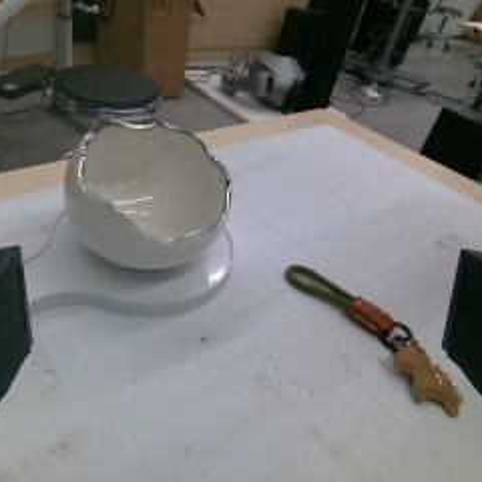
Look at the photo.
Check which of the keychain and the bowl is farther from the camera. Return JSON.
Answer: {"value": "bowl"}
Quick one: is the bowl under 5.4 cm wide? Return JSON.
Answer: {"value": false}
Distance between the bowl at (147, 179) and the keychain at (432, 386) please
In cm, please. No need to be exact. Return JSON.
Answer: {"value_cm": 29}
